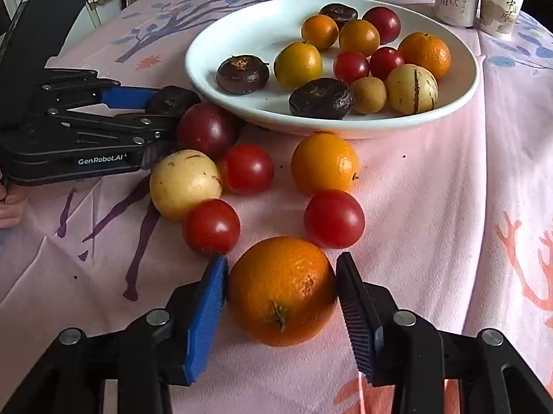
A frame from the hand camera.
### Which vertical edge of the picture, right or left, is nearest to the pale yellow fruit seen at (185, 179)?
left

### If a grayscale depth render shows close things white and distant things black, which would be blacker, the large orange seen at (281, 284) or the pale yellow fruit seen at (185, 179)?
the pale yellow fruit

### Sweeping a sheet leftward across the whole view, which ends up covered first: the pale yellow fruit seen at (185, 179) or the large orange seen at (281, 284)?
the large orange

